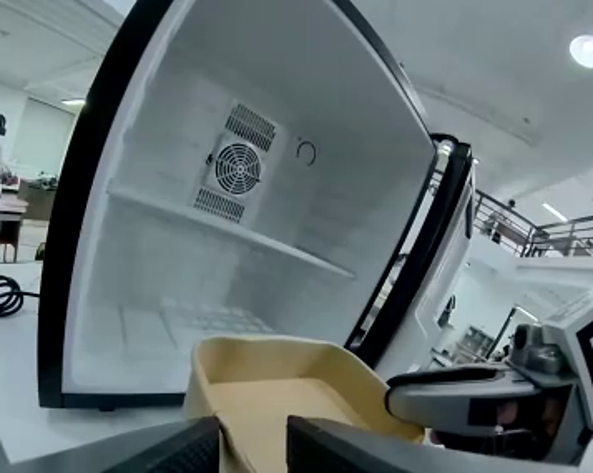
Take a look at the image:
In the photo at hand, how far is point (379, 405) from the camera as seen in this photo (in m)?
0.15

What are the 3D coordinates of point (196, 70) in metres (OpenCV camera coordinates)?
(-0.133, -0.250, 0.330)

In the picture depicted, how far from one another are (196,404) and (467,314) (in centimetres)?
640.3

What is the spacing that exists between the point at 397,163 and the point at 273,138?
0.692 ft

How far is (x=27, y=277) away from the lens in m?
0.30

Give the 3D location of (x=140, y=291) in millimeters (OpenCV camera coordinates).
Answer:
(-246, 79, 340)

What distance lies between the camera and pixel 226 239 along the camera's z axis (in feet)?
1.42

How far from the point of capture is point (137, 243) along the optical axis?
329 millimetres

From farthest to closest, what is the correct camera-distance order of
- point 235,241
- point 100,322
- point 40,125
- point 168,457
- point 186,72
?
point 40,125 > point 235,241 > point 186,72 > point 100,322 > point 168,457

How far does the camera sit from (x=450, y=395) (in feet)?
0.44

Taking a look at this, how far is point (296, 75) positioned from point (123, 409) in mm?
474

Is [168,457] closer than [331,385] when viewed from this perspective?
Yes

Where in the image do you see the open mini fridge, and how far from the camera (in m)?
(246, 214), 0.445 m

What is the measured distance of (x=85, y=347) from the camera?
0.596ft

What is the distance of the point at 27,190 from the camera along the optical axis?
105.08 inches

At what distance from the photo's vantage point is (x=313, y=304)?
17.33 inches

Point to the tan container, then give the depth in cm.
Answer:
[286,394], 14.8 cm

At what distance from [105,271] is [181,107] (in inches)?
10.45

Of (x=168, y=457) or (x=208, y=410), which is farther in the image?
(x=208, y=410)
